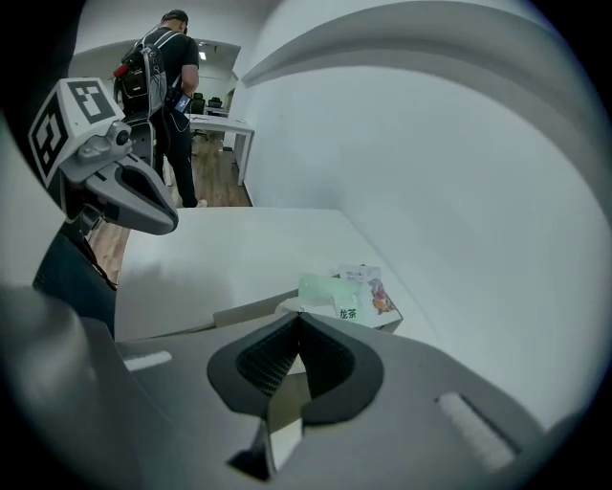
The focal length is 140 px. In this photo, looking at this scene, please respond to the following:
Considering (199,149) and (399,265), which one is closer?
(399,265)

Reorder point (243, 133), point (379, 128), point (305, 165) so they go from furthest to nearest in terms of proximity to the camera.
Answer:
1. point (243, 133)
2. point (305, 165)
3. point (379, 128)

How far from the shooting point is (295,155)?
0.775 metres

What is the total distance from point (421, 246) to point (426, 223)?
6.4cm

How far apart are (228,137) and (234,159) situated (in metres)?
0.777

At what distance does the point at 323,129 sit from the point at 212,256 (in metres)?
0.690

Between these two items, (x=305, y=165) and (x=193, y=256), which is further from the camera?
(x=305, y=165)

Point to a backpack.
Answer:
[162,87]

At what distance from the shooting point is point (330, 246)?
0.363m

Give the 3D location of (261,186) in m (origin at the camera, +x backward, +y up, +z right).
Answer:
(-1.255, 0.520, -0.383)

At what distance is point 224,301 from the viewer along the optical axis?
7.31 inches

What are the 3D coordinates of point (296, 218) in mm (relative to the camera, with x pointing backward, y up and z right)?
(-395, 66, -17)

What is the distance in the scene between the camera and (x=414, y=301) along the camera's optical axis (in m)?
0.337

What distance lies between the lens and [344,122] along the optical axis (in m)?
0.468

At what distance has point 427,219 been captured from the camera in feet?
1.006

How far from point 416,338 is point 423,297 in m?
0.124

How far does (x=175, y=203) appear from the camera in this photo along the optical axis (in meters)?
1.238

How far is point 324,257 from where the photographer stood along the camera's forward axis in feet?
1.071
